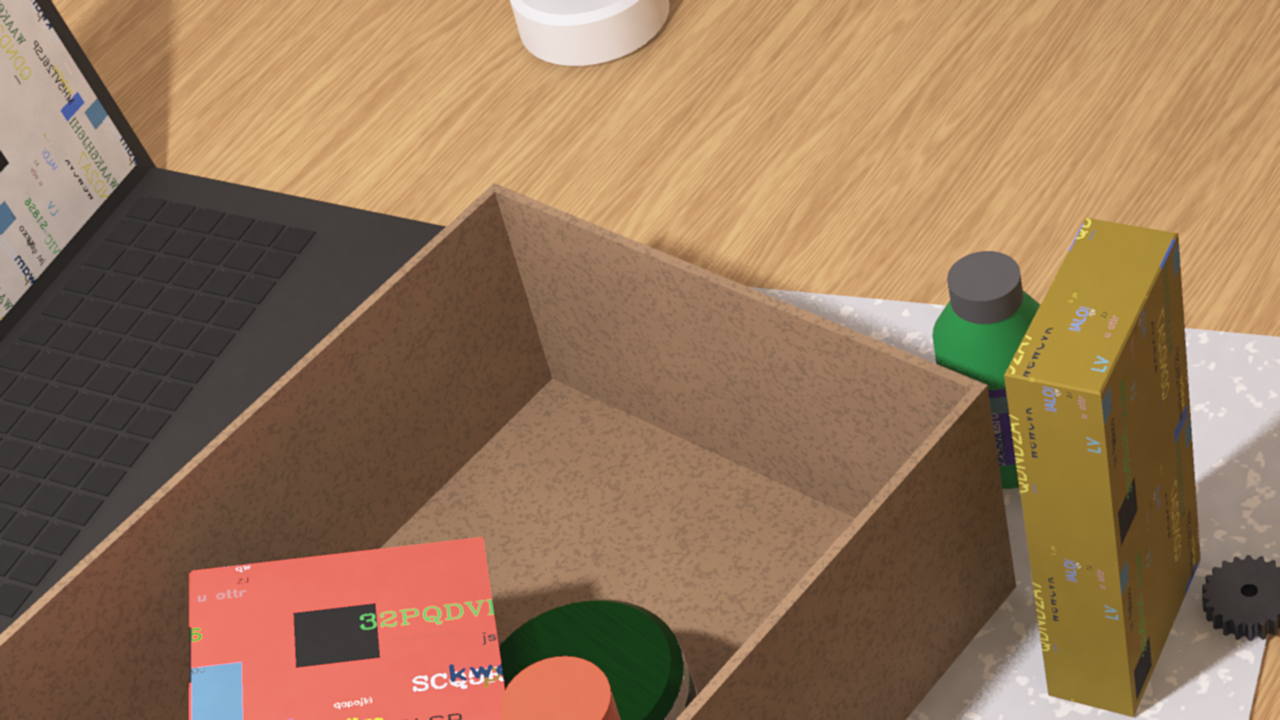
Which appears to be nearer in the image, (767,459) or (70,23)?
(767,459)

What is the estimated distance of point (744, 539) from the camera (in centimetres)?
112.3

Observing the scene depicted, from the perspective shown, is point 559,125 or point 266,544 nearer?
point 266,544

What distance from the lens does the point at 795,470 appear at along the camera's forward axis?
44.32 inches

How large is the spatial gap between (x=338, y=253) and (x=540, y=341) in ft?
0.502

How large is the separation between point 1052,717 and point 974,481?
100 millimetres

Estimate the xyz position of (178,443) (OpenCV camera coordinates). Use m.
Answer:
(-0.217, 0.039, 1.226)

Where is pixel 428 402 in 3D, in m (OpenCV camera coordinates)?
(-0.094, 0.019, 1.152)

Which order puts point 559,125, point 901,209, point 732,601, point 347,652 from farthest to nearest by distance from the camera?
point 559,125
point 901,209
point 732,601
point 347,652

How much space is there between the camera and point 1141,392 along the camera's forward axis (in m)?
0.941

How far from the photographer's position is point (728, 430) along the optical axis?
3.743 ft

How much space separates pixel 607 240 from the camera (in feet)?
3.615

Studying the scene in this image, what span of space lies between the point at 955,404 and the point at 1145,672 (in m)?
0.131

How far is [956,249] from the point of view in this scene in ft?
4.050

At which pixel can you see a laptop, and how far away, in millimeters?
[138, 303], 1303 millimeters

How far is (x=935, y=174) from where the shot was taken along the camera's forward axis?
1.276m

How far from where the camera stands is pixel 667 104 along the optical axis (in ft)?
4.447

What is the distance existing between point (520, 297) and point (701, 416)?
0.101m
